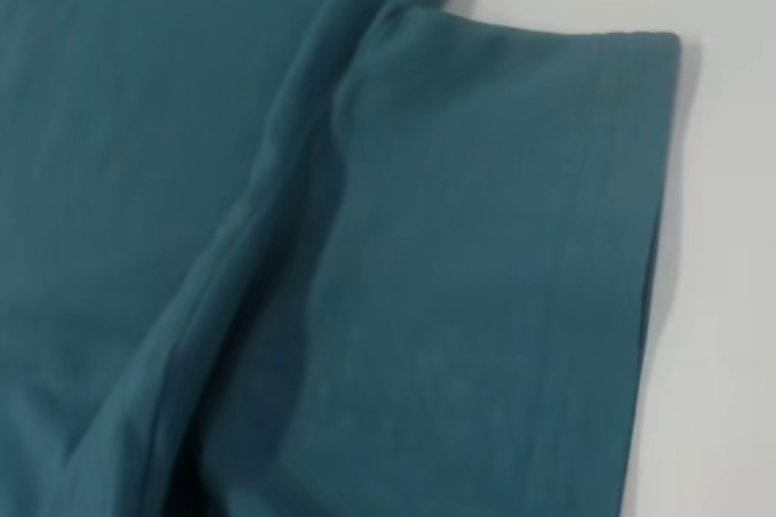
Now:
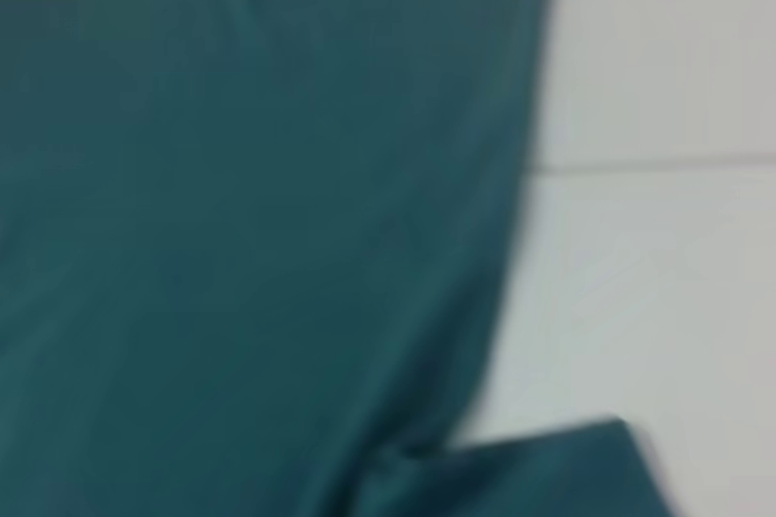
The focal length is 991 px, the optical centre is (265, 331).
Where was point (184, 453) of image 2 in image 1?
[188, 41]
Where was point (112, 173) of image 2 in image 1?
out of view
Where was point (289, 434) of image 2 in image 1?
[290, 4]
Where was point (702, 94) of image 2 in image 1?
out of view
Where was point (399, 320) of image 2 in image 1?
out of view
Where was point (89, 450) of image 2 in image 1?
[96, 53]
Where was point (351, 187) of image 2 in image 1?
out of view
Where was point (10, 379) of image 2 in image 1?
[13, 2]
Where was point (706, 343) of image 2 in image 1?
out of view
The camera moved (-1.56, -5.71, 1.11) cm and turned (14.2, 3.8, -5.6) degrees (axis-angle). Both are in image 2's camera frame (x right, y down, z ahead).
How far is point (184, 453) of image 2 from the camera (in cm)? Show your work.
Match in image 1: (188, 41)
Lens distortion: small
Corrected for the turn = (188, 41) rotated by (-14.2, -3.8, 5.6) degrees = (142, 284)
Shift in y = 284 − 453 = -169 px
Pixels from centre = 284 − 331 = -47 px
Depth = (focal length × move down − pixels from centre × move ahead) / shift = (991 × (-5.71) − (-47) × 1.11) / (-169) = (-5658.61 − (-52.17)) / (-169) = -5606.44 / (-169) = 33.2 cm
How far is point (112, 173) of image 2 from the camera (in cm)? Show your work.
Match in image 1: out of view, so can't triangulate
Depth by eye ≈ 45.6 cm
